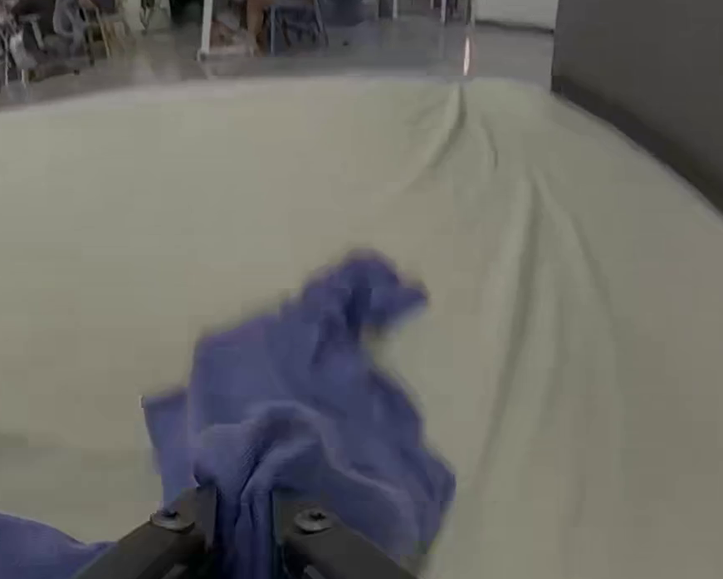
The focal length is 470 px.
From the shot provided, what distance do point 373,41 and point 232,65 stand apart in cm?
181.5

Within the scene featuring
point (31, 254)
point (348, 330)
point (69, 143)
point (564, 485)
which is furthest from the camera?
point (69, 143)

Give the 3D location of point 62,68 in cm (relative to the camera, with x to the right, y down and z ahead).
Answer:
(-280.3, -222.6, 362.7)

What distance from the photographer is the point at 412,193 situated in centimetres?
60.0

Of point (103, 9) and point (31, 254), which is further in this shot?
point (103, 9)

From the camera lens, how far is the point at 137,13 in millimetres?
5221

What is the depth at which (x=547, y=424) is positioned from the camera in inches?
12.91

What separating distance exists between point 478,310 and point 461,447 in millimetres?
151

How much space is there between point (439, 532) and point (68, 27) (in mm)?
4840

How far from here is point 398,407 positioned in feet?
0.868

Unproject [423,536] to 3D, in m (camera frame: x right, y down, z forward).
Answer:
(0.041, 0.136, 0.243)

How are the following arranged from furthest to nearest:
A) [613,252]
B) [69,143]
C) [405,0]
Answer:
1. [405,0]
2. [69,143]
3. [613,252]

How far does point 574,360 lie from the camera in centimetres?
38.1

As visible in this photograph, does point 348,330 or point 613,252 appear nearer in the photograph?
point 348,330

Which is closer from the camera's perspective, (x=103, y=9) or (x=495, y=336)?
(x=495, y=336)

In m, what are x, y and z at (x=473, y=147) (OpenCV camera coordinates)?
(0.192, -0.229, 0.755)

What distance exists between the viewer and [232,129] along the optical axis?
2.578 feet

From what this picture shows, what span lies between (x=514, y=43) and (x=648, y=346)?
616.8 cm

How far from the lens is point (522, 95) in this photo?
1.092 meters

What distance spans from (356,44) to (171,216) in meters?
4.613

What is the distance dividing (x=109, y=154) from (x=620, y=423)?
0.792 metres

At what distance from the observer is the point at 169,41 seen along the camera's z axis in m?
4.775

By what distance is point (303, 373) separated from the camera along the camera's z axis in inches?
12.45
